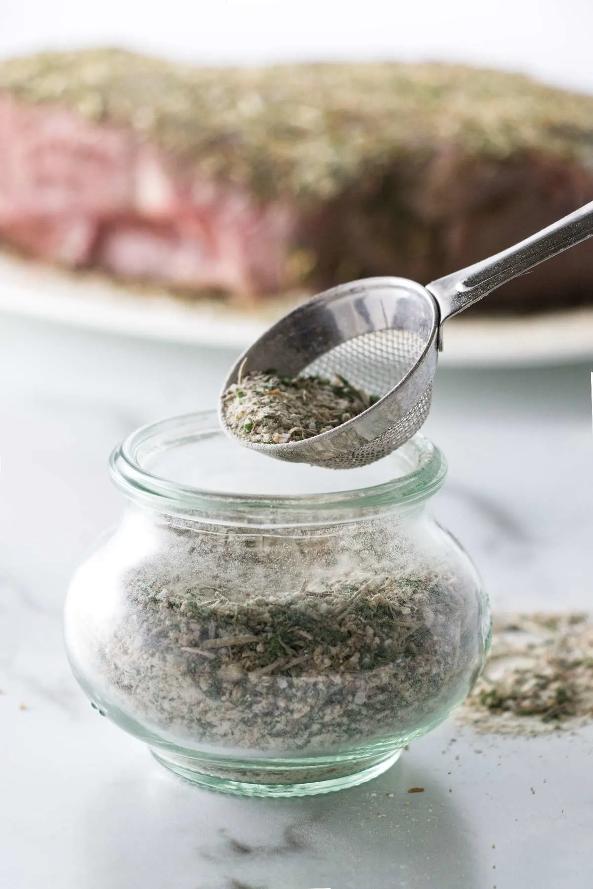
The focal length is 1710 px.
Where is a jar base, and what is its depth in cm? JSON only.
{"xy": [275, 774], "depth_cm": 34.8}
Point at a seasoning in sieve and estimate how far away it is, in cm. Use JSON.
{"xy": [290, 405], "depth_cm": 38.1}
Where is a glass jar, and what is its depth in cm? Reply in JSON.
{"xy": [275, 612], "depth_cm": 33.5}
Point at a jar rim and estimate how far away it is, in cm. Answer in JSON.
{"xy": [259, 504], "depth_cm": 33.8}
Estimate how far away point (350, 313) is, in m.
0.40
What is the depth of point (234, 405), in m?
0.39
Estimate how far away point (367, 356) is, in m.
0.41
